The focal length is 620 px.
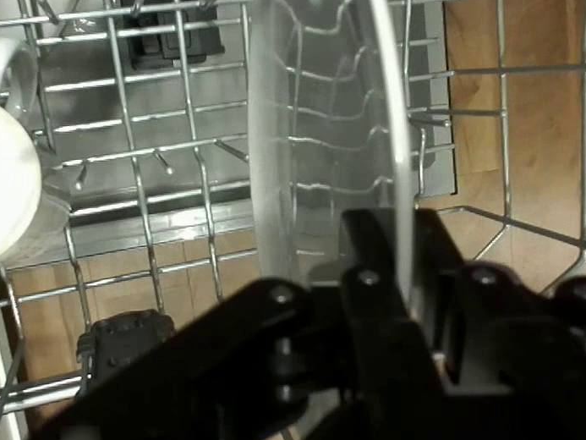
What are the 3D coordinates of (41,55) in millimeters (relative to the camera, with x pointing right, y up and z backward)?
(-162, 106, -392)

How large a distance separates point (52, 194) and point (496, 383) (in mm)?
263

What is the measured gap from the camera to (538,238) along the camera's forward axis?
123.2 centimetres

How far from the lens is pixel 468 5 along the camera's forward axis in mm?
1081

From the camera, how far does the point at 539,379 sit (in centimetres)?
9.3

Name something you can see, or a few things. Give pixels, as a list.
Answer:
- white plate (330, 92)

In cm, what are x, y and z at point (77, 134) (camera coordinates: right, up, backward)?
(-14.1, 5.6, -40.2)

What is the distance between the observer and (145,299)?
102.9cm

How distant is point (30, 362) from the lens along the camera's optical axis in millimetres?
1011

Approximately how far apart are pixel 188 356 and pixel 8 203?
0.705 feet

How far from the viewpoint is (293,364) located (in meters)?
0.121

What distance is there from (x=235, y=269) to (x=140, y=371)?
957 mm

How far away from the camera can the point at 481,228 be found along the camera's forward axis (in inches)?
46.78

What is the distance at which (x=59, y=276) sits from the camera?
986mm

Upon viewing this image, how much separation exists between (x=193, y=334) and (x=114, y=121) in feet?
1.035

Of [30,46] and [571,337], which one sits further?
[30,46]

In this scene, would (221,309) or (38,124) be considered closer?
(221,309)

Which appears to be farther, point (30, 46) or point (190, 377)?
point (30, 46)
